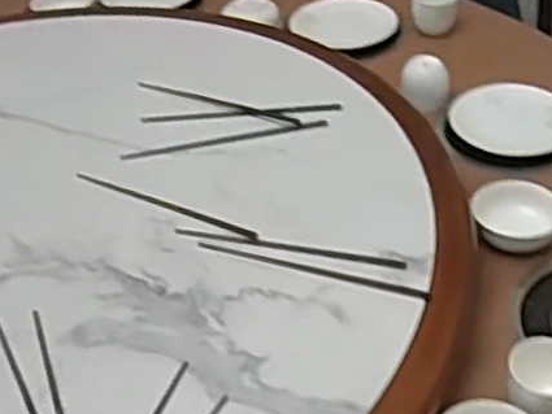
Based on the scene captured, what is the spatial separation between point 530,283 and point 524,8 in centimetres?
127.4

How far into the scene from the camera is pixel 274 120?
130.9 cm

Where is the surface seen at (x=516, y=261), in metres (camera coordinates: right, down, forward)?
(0.308, 0.070, 1.140)

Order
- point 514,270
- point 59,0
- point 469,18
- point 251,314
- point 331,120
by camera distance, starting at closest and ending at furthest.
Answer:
point 251,314
point 514,270
point 331,120
point 469,18
point 59,0

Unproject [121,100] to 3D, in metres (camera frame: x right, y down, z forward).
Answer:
(-0.238, -0.165, 1.420)

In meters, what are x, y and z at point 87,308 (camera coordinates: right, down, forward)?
(-0.212, 0.115, 1.040)

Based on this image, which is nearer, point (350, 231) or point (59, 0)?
point (350, 231)

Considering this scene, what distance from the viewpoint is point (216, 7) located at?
181.0 centimetres

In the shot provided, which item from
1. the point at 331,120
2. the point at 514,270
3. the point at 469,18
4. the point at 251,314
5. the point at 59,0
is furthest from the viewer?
the point at 59,0

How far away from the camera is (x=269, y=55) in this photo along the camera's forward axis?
1.462 m

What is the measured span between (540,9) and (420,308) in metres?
1.434

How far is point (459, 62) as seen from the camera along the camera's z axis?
1.645 m

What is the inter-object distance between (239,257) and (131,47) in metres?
0.554

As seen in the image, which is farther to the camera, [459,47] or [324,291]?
[459,47]

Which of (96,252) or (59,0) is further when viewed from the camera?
(59,0)

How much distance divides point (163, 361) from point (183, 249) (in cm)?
18.2

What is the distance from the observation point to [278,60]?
145.2 centimetres

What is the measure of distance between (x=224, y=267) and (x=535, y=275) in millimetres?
392

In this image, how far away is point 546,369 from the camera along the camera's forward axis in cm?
92.4

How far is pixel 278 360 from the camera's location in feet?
3.132

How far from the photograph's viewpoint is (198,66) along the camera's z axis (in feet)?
4.783

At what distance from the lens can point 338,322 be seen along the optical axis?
0.990 meters

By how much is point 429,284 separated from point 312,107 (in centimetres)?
41.8
